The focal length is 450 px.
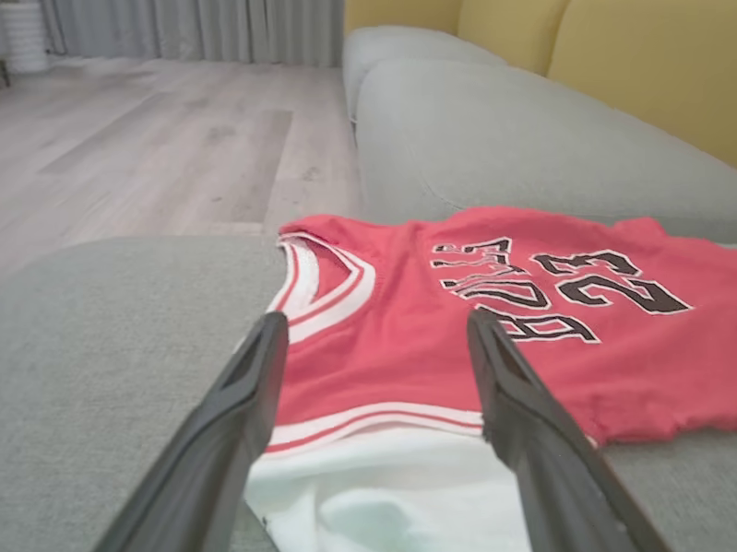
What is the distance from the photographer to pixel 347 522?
15.7 centimetres

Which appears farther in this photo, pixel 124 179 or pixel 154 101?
pixel 154 101

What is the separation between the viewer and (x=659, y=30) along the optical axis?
3.144 feet

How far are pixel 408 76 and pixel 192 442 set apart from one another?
1.18 meters

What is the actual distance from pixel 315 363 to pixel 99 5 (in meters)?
3.81

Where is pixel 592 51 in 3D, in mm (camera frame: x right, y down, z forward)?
(607, -611, 1211)

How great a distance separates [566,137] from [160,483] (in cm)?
74.4

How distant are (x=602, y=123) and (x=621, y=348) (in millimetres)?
686

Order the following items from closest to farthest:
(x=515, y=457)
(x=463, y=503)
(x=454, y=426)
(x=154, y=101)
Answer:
1. (x=515, y=457)
2. (x=463, y=503)
3. (x=454, y=426)
4. (x=154, y=101)

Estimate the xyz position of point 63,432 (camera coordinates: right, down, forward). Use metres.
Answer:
(-0.136, 0.070, 0.196)

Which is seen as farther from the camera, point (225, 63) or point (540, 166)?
point (225, 63)

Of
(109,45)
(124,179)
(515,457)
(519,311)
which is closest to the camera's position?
(515,457)

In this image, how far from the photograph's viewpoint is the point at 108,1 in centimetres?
302.1

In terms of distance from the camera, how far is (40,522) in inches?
6.37

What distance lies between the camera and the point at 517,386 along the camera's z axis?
0.08 m

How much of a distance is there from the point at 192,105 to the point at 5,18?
1199 millimetres

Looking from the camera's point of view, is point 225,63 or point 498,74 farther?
point 225,63

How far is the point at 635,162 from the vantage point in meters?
0.62

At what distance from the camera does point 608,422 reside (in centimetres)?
19.0

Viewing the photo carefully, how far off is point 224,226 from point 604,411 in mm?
1078

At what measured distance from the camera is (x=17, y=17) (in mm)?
2364

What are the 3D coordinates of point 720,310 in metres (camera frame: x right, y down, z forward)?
(0.225, 0.022, 0.277)

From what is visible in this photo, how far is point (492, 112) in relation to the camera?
0.80m
